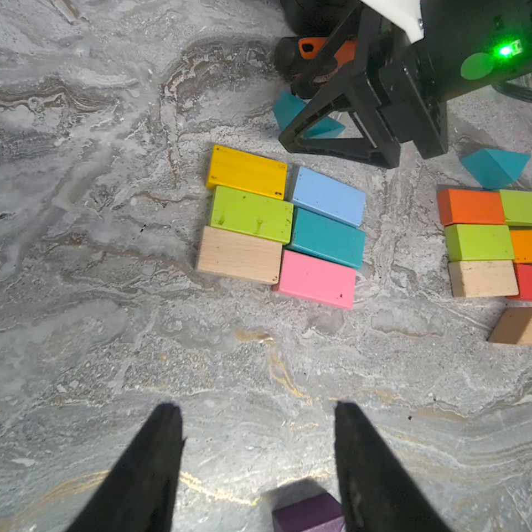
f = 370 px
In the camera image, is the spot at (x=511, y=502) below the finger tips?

yes

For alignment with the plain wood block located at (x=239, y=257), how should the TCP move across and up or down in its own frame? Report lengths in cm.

1.4 centimeters left, 5.6 centimeters down

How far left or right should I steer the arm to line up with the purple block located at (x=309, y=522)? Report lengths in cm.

3.1 centimeters right

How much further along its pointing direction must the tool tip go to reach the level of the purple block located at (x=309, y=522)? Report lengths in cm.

approx. 6.1 centimeters

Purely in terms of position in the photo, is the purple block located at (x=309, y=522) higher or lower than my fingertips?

lower

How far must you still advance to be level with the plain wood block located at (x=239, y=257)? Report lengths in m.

approx. 0.161 meters

